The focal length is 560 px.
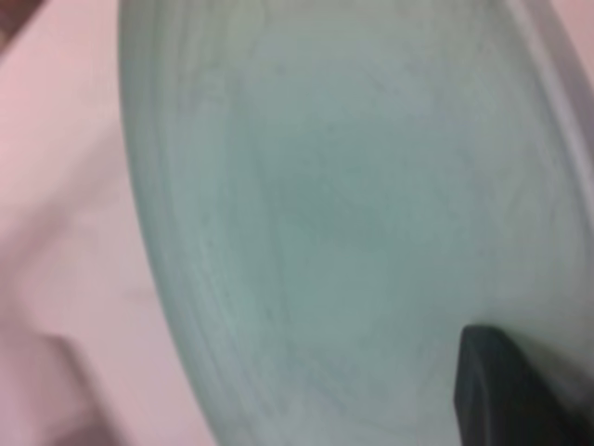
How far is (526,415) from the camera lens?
0.090 metres

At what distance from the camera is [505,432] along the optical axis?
0.280 feet

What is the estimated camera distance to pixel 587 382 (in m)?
0.107

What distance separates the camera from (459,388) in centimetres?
12.4

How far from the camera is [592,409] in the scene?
0.106m
